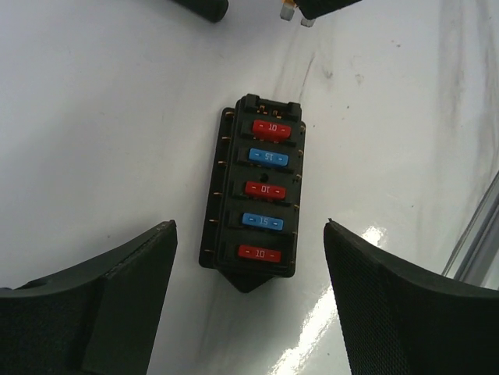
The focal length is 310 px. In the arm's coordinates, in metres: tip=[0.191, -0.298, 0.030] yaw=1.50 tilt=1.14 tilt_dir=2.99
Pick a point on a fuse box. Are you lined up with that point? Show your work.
Fuse box: at (256, 196)
Spot straight below the gripper: (236, 225)
Gap right in the image ≈ 0.008 m
Gap up in the image ≈ 0.013 m
Image right, in the arm's axes = (cos(yaw), sin(yaw)) = (cos(1.50), sin(1.50)) = (0.071, 0.997)
Image up, in the arm's axes = (-sin(yaw), cos(yaw)) = (-0.997, 0.071)
Move = gap right * image right + gap up * image up = 0.008 * (0.071, 0.997) + 0.013 * (-0.997, 0.071) = (-0.012, 0.009) m
Target = tip + move = (0.191, -0.298) + (-0.012, 0.009) = (0.179, -0.289) m
Length of the move = sqrt((-0.012)^2 + 0.009^2) = 0.015 m
Lined up (within 0.02 m)? 0.015 < 0.02, so yes
